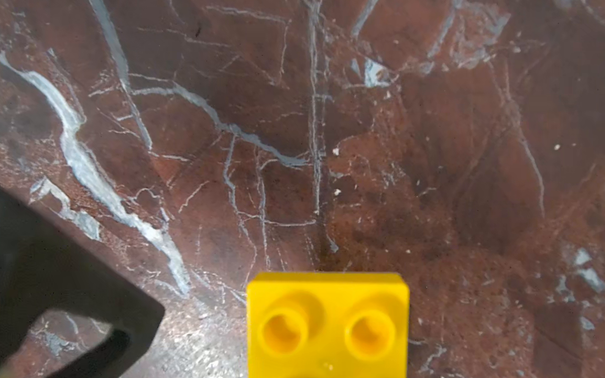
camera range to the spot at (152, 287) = 6.4 in
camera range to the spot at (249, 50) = 6.4 in
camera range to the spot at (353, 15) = 6.2 in
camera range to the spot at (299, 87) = 6.3 in
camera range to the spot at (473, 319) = 5.7 in
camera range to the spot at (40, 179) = 6.8 in
